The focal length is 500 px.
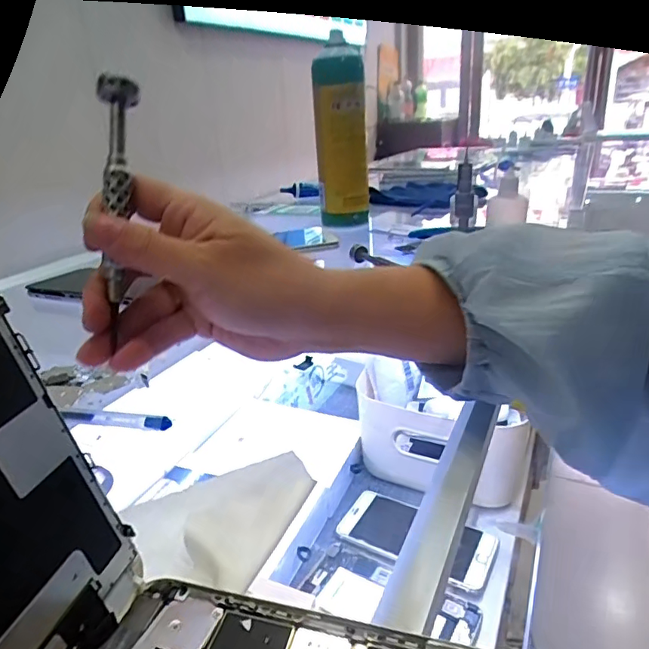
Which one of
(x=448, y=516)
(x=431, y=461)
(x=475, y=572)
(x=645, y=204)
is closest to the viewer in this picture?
(x=448, y=516)

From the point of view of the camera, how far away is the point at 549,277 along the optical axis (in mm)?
235

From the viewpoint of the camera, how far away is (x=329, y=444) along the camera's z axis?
2.170ft

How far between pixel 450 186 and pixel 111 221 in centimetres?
68.6

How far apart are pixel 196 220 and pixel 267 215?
22.80 inches

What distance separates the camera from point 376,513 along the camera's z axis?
1.879ft

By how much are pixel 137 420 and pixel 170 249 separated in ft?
0.314

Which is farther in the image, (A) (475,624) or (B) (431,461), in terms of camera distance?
(B) (431,461)

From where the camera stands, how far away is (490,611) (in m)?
0.441

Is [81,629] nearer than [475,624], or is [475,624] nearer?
[81,629]

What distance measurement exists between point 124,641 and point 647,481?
26.4 centimetres

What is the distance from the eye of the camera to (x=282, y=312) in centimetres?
22.9

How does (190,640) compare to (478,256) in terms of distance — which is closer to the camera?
(190,640)

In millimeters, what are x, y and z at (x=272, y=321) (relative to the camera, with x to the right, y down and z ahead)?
(-24, -1, 232)

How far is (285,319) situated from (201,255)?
0.155ft

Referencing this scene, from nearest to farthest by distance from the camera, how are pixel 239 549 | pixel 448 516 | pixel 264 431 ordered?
1. pixel 239 549
2. pixel 448 516
3. pixel 264 431

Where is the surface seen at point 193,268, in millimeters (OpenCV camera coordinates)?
(-57, -24, 218)

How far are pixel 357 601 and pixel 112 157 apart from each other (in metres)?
0.418

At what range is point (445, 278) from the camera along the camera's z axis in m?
0.242

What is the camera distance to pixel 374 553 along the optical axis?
0.503m

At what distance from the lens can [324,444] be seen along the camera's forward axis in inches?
26.01

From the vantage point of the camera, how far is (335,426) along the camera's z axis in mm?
661

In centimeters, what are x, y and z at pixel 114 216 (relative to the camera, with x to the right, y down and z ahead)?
(-9.3, -4.8, 22.3)
